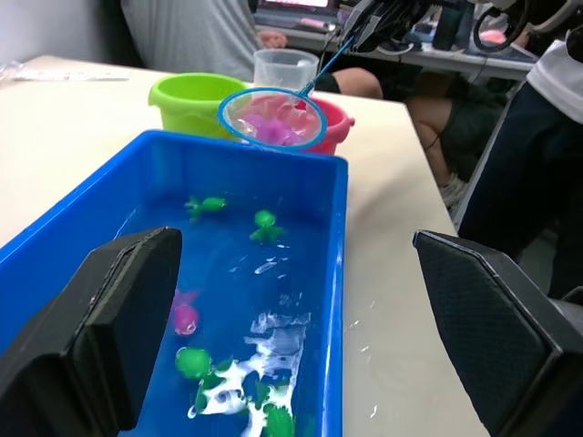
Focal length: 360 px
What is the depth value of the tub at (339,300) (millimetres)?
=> 194 mm
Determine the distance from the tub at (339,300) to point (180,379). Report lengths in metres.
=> 0.105 m
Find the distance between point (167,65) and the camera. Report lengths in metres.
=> 1.001 m
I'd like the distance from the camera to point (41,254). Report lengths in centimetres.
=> 21.7 cm
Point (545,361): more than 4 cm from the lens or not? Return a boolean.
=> true
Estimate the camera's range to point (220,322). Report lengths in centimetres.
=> 24.6 cm
